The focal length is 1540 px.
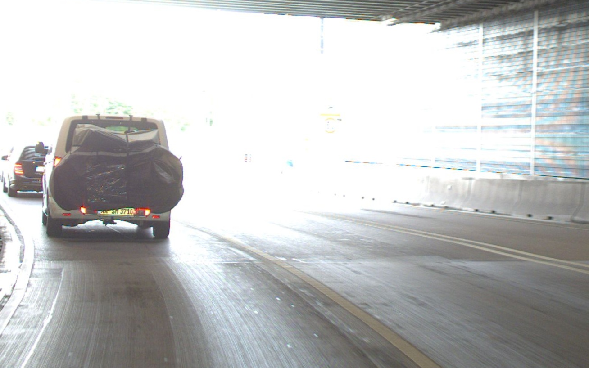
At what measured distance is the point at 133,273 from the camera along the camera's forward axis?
17.2 m

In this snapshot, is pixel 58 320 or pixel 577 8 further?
pixel 577 8

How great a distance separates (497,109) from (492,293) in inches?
1034

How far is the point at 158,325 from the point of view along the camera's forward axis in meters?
12.5

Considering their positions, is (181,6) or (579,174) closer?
(579,174)

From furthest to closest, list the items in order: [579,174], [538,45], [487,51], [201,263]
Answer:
1. [487,51]
2. [538,45]
3. [579,174]
4. [201,263]

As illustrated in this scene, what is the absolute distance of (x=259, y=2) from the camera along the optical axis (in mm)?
42352

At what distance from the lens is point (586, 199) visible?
31.6m

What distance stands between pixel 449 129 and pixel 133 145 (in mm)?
25024

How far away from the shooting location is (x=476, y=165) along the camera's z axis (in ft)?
140

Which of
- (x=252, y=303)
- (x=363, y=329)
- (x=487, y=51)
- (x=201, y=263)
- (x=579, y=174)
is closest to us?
(x=363, y=329)

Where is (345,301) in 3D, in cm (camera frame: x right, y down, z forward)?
(47, 109, 1448)

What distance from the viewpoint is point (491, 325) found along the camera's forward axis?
1251 centimetres

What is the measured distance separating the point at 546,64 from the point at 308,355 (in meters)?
27.8

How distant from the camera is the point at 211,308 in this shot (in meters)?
13.8

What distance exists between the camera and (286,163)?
61.9 meters

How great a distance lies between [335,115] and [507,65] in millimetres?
15171

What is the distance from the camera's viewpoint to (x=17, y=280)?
1631 centimetres

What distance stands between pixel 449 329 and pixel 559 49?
25.5m

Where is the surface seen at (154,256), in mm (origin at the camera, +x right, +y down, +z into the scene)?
(-1733, 897, 19169)

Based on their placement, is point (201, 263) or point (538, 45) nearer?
point (201, 263)

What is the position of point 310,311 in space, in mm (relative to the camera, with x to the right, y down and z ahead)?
(146, 1111, 13565)

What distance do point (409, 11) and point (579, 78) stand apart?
8.01 metres
